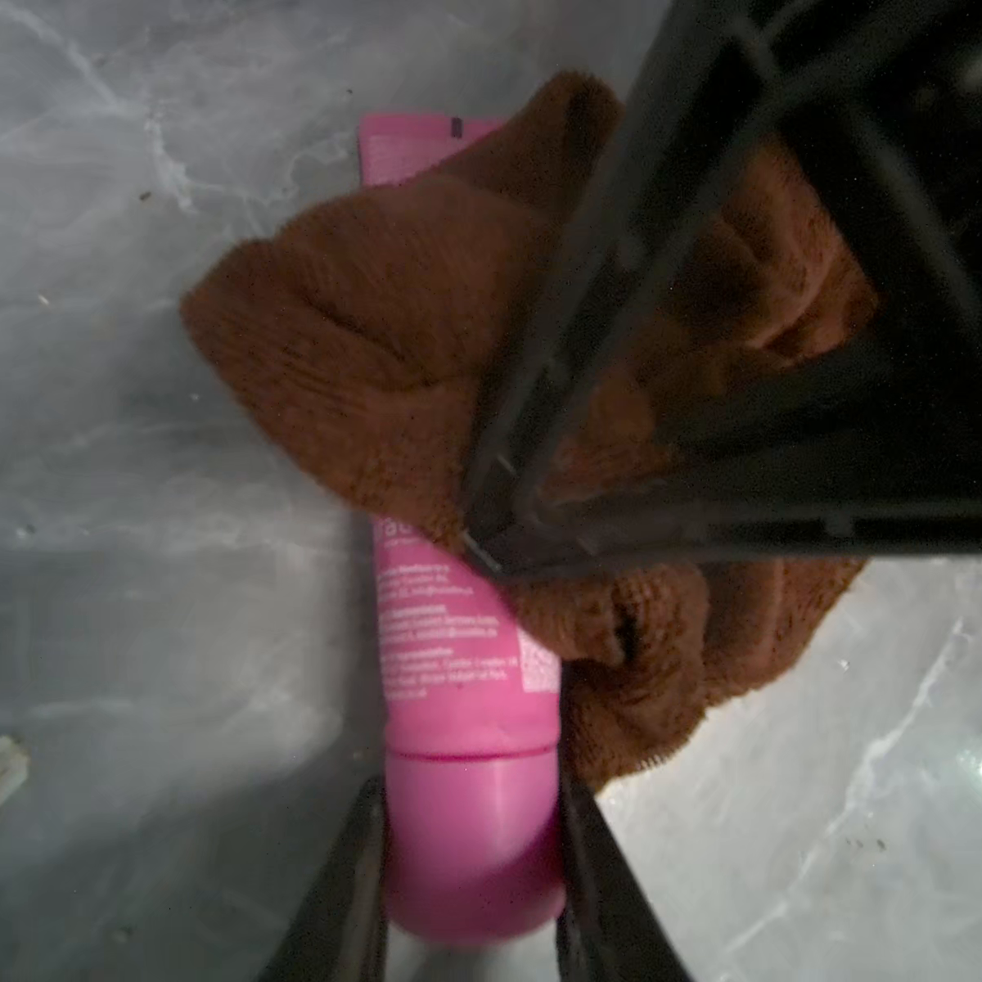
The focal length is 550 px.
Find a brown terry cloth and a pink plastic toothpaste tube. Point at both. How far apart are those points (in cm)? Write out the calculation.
Brown terry cloth: pixel (354, 318), depth ≈ 6.9 cm
Pink plastic toothpaste tube: pixel (474, 881), depth ≈ 8.0 cm
Difference across the image ≈ 7.5 cm
Depth difference = 8.0 - 6.9 = 1.1 cm
Total distance = √(difference across the image² + depth difference²) = √(7.5² + 1.1²) = 7.6 cm
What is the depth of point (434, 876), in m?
0.081
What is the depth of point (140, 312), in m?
0.109
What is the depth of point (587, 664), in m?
0.091
